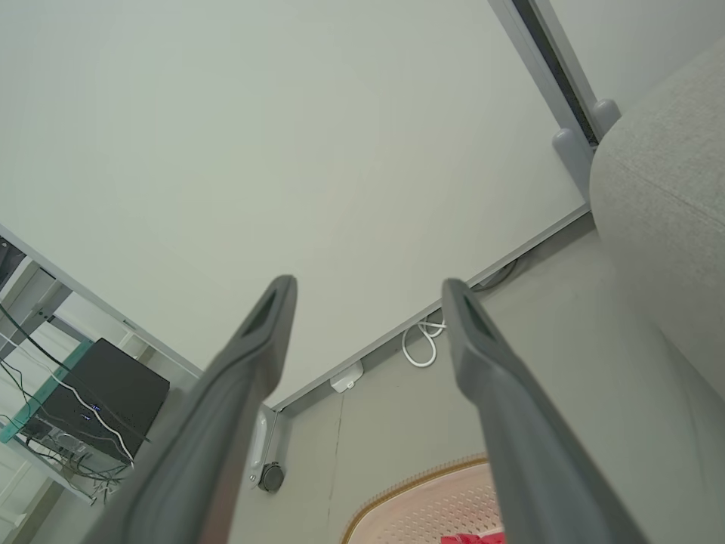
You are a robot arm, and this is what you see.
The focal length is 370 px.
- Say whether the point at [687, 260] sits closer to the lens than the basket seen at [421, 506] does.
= Yes.
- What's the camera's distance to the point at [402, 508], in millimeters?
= 495
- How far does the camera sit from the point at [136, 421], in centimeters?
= 192.5
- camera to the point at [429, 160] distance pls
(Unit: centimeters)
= 67.6
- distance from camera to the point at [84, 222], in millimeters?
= 744
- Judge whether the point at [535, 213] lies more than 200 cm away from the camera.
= No.
